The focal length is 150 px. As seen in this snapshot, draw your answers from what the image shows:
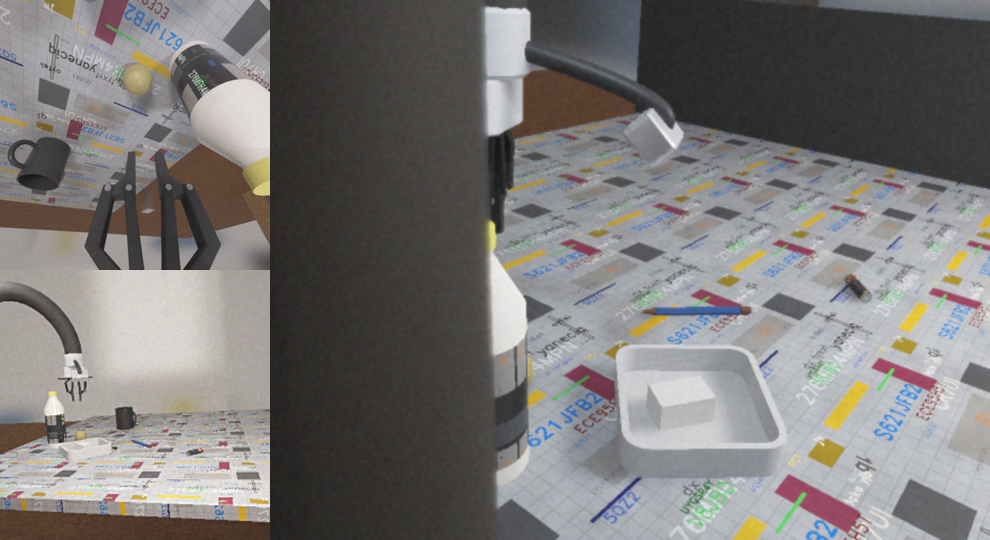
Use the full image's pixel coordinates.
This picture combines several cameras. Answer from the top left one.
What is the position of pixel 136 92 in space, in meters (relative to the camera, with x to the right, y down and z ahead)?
(0.002, -0.059, 0.206)

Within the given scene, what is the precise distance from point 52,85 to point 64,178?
31.7cm

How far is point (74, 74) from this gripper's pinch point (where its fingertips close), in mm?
176

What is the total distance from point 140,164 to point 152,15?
326 millimetres

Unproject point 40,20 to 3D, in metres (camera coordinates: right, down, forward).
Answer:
(-0.113, -0.137, 0.177)

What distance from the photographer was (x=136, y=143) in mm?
347

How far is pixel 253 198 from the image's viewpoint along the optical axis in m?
2.107

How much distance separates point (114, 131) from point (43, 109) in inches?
5.36

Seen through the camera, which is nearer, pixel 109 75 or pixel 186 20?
pixel 186 20

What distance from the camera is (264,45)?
20.6 cm

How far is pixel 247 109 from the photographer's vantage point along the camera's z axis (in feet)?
0.347

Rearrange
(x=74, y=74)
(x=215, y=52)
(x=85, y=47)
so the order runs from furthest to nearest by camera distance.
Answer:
(x=74, y=74) > (x=85, y=47) > (x=215, y=52)

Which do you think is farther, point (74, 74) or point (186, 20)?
point (74, 74)

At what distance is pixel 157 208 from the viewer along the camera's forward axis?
2597 mm

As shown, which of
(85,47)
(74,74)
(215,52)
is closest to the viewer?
(215,52)

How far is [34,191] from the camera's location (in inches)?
20.13

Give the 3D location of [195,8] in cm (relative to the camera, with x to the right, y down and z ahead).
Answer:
(7.2, -15.0, 17.5)

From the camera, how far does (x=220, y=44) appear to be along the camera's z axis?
20.3cm

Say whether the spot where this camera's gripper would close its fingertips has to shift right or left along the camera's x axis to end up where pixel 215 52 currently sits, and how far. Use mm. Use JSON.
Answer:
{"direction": "right", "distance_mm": 81}

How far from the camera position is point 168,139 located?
1.120 feet

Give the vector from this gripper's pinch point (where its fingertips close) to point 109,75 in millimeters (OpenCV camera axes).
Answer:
(-49, -112, 92)

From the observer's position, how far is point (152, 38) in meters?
0.195

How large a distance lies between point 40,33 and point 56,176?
0.770ft

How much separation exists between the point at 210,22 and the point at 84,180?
475 mm

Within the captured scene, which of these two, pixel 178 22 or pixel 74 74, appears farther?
pixel 74 74

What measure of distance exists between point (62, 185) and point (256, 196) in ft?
8.555
